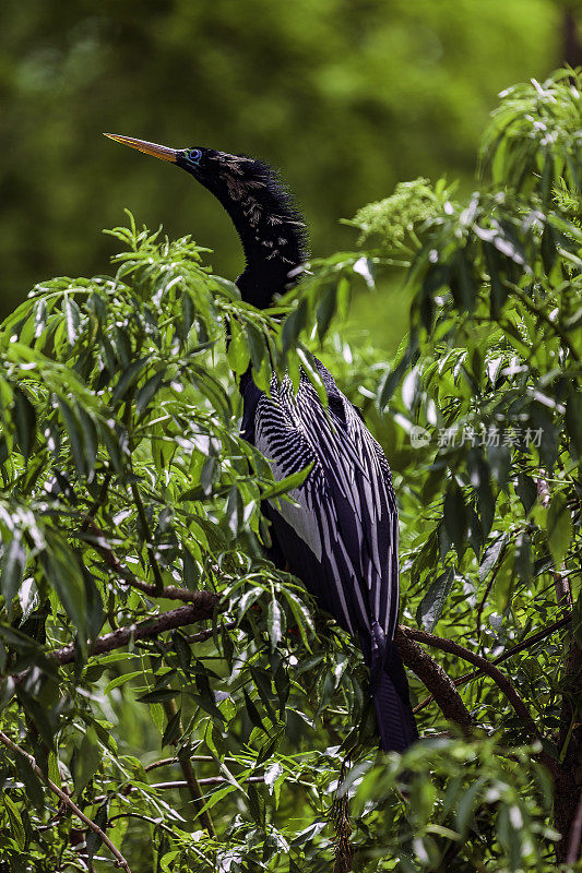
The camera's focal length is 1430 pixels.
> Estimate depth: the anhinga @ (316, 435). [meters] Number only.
1.612
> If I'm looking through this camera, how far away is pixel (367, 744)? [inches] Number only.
52.2
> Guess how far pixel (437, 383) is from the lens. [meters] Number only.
1.373
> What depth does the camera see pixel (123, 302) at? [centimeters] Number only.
112.0
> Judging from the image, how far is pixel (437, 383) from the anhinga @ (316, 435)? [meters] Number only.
0.269
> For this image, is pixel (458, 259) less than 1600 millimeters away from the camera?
yes
